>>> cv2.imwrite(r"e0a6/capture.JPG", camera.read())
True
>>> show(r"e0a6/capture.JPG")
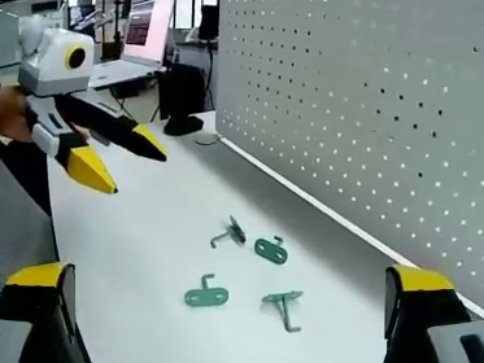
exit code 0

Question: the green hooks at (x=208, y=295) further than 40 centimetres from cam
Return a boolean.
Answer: False

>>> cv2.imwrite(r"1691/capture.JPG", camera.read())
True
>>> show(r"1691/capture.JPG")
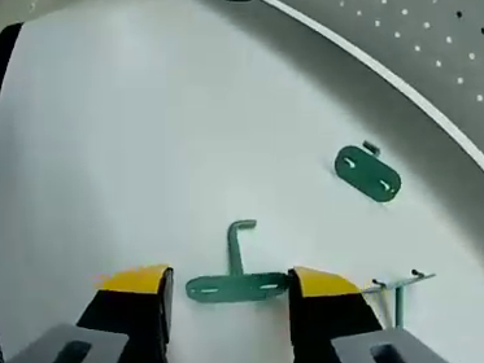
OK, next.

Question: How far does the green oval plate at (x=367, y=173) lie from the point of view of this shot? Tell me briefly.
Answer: Around 15.4 centimetres.

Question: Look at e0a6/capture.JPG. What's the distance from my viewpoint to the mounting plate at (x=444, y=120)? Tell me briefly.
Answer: It's about 23.0 centimetres away.

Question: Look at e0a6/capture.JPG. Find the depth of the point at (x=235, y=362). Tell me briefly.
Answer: About 21.6 centimetres.

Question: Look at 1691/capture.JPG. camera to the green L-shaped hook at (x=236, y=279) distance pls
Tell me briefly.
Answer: 11.4 centimetres or so.

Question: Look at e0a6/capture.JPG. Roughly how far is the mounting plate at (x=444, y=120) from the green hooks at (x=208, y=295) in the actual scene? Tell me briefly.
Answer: About 30.6 centimetres.

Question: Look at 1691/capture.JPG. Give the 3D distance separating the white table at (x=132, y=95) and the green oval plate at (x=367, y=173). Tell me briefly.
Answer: It's about 18.2 centimetres.

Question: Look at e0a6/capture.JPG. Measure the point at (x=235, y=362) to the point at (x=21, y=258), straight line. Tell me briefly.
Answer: 26.3 centimetres or so.

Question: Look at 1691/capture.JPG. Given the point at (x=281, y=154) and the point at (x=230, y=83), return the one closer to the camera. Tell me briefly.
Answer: That would be the point at (x=281, y=154).

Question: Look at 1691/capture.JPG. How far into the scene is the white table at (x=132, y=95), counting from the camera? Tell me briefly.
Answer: 20.0 centimetres, roughly.

